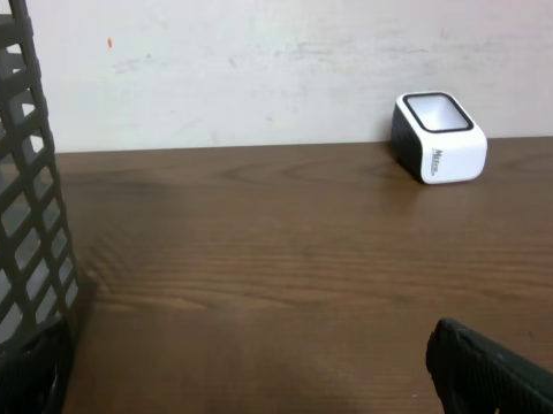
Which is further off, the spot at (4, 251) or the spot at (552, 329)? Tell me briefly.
The spot at (552, 329) is more distant.

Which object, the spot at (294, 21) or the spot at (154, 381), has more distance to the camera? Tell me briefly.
The spot at (294, 21).

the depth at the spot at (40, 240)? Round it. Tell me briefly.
21 centimetres or so.

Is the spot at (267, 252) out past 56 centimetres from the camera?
No

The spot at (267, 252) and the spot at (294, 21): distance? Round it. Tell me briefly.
Close to 34 centimetres.

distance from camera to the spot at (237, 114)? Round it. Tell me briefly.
Its depth is about 58 centimetres.

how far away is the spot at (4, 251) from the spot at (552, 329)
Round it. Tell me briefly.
My estimate is 38 centimetres.

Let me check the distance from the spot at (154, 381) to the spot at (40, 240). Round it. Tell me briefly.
~12 centimetres

